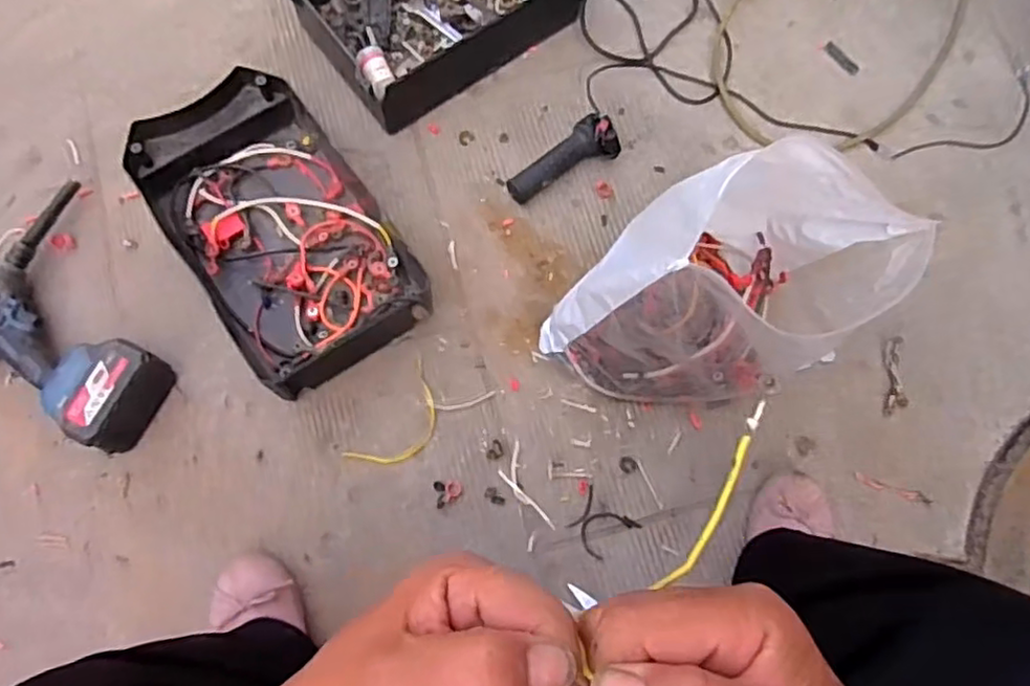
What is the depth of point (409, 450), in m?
0.795
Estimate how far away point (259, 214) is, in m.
0.780
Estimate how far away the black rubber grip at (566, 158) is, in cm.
84.3
